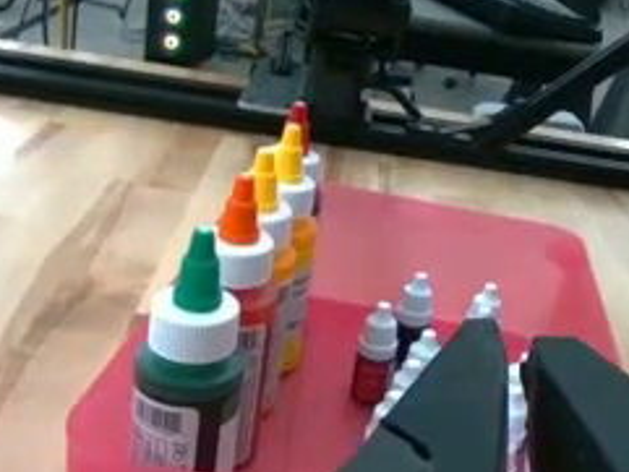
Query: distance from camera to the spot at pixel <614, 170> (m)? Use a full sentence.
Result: The spot at pixel <614, 170> lies at roughly 0.722 m from the camera.
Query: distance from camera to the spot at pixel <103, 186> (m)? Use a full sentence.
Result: The spot at pixel <103, 186> lies at roughly 0.581 m from the camera.
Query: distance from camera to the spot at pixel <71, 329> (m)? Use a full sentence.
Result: The spot at pixel <71, 329> lies at roughly 0.438 m from the camera.
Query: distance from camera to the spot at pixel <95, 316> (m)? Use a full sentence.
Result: The spot at pixel <95, 316> lies at roughly 0.451 m from the camera.
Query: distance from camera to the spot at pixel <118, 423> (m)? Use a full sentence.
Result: The spot at pixel <118, 423> lies at roughly 0.307 m from the camera.
